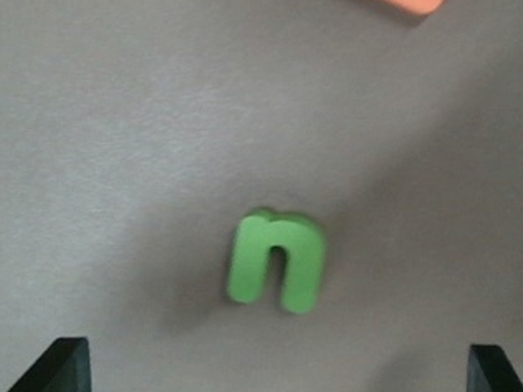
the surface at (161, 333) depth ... 7 inches.
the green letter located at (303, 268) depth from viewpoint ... 7 inches.
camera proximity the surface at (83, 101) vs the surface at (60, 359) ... The surface at (60, 359).
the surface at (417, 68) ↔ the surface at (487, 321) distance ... 3 inches.
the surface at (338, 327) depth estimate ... 7 inches.
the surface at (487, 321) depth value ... 7 inches.
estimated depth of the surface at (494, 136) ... 6 inches.
